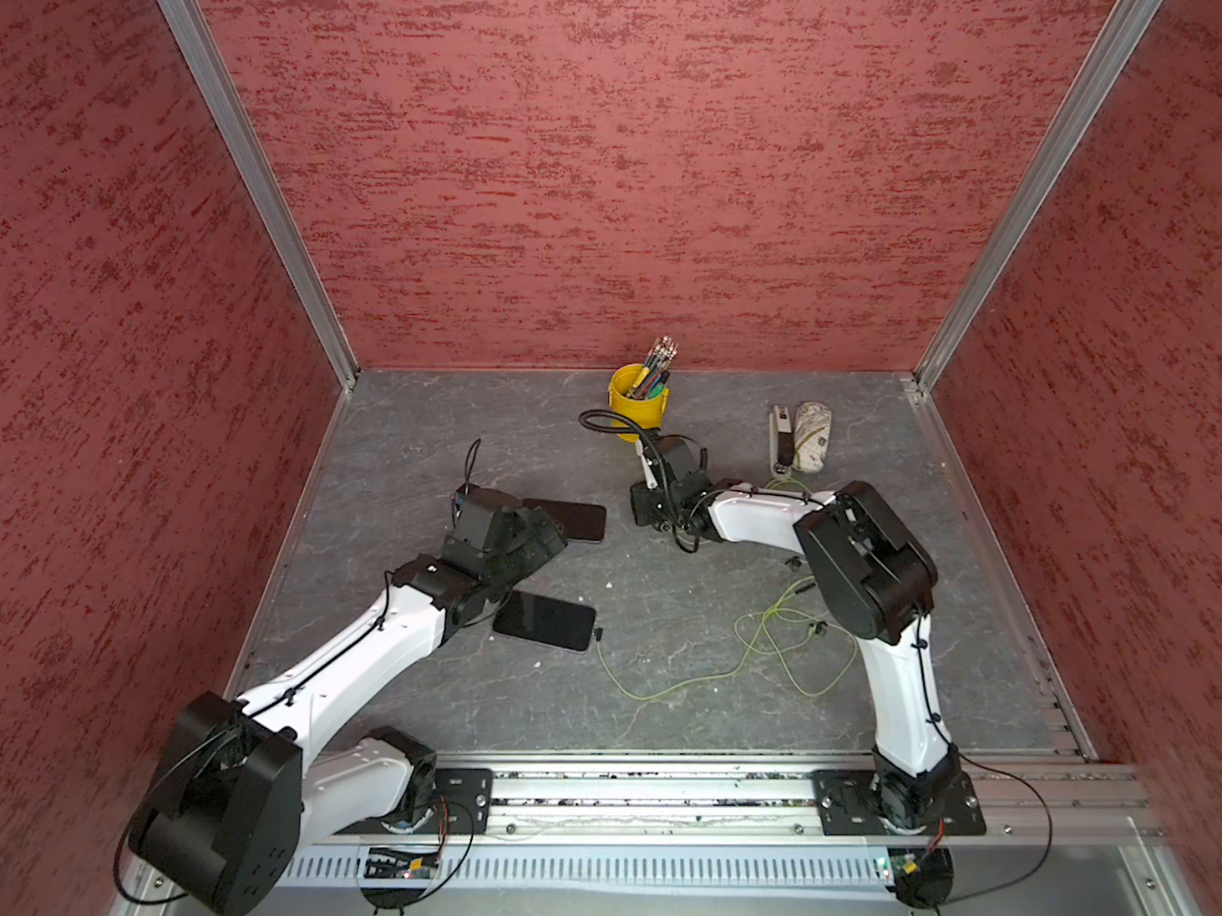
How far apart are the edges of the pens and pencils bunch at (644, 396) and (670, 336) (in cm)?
11.5
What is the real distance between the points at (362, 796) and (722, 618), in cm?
53.2
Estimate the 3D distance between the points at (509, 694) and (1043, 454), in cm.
88.9
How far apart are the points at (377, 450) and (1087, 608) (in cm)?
115.8
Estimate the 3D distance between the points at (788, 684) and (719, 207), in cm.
73.2
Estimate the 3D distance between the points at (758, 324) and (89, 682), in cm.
110.5
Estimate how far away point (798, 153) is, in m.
0.912
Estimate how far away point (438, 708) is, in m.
0.831
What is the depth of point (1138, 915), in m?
0.701
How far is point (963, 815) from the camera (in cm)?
75.5
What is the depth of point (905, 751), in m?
0.641
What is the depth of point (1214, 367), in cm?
67.8
